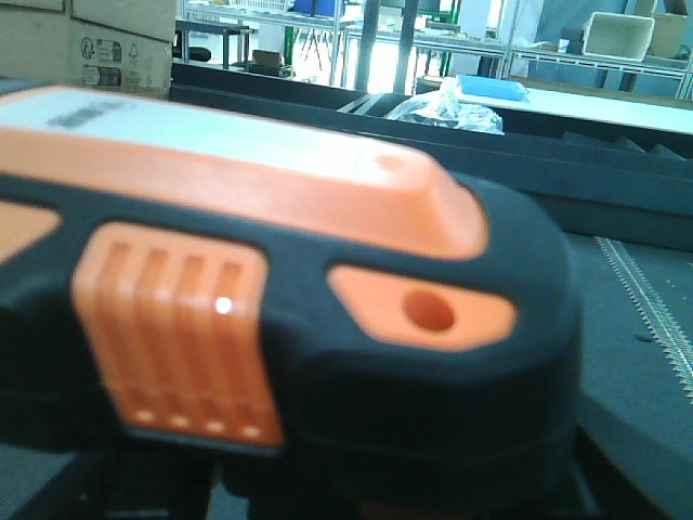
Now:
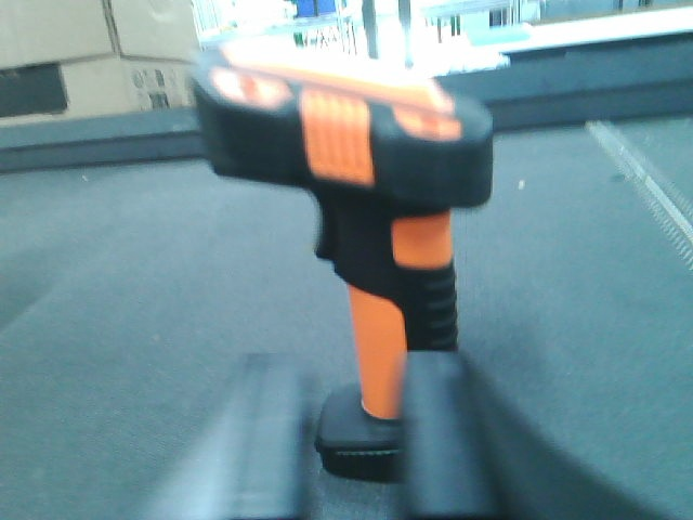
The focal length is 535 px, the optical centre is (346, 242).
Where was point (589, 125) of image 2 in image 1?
[598, 243]
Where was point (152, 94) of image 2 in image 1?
[102, 69]
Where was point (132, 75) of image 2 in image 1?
[81, 42]
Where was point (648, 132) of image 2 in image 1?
[667, 273]
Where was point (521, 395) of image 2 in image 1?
out of view
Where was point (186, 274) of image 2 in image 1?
hidden
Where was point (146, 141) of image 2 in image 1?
hidden
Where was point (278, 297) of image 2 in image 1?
hidden
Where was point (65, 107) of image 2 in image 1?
out of view
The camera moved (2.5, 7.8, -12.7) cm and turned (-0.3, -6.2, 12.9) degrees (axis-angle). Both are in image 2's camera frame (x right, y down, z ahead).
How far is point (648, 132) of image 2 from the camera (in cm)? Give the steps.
In image 1: (667, 273)
Lens distortion: small
With the camera's turn undone = (667, 273) rotated by (0.3, 6.2, -12.9) degrees = (750, 188)
Shift in x = 750 - 648 = 102 px
Pixels from centre = 750 - 346 = 404 px
Depth = (focal length * move right - pixels from centre * move ahead) / shift = (535 * 2.5 - 404 * (-12.7)) / 102 = (1337.5 - (-5130.8)) / 102 = 6468.3 / 102 = 63.4 cm
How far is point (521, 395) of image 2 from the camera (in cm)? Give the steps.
In image 1: out of view, so can't triangulate
Depth by eye ~ 28.0 cm
